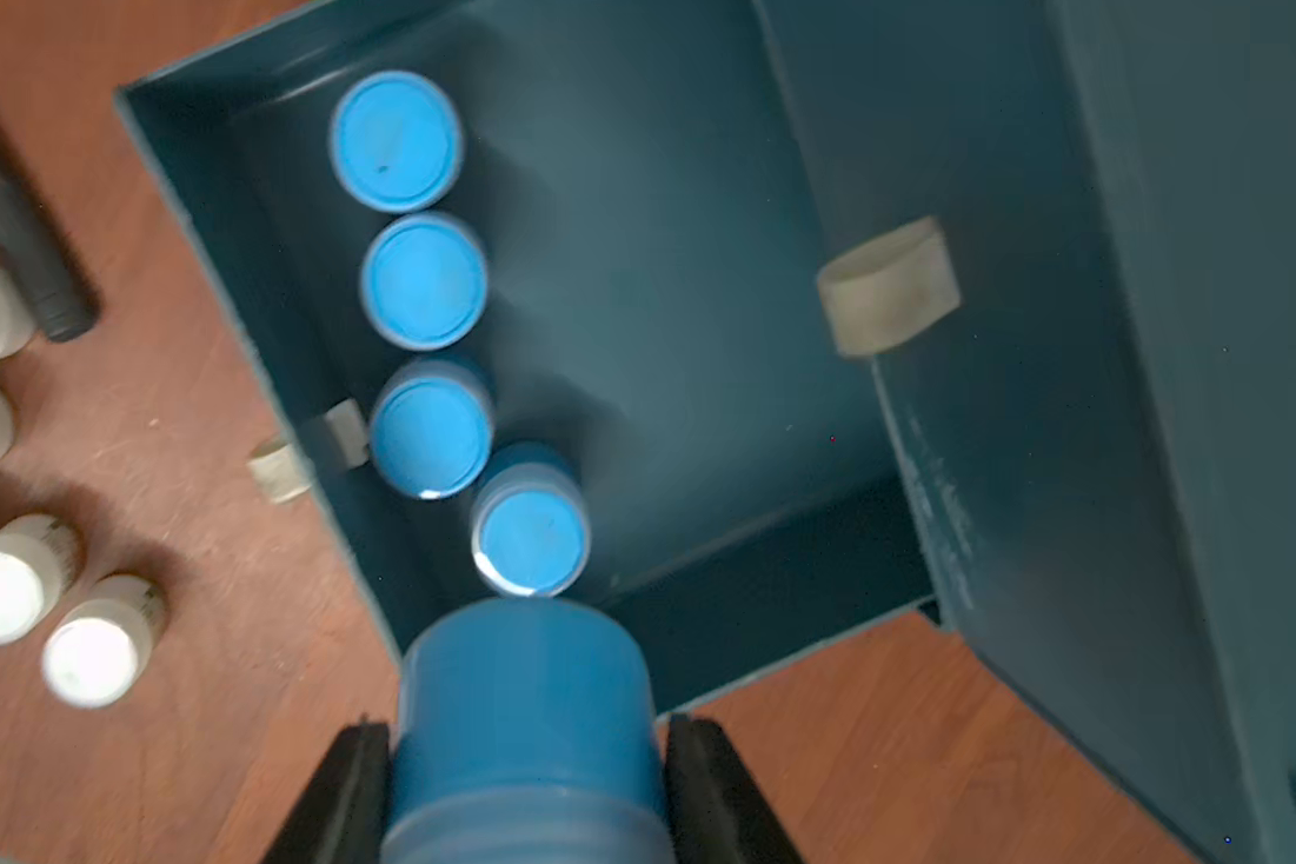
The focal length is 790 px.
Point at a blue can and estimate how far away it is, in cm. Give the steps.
Pixel: (396, 126)
Endpoints: (330, 141), (464, 141)
Span in the image = 464 - 330 = 134 px
Real span ~ 3.4 cm
Depth = focal length * real span / span in the image = 790 * 3.4 / 134 = 20.0 cm
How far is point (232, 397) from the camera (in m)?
0.311
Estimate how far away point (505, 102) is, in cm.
23.7
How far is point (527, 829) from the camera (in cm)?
7.6
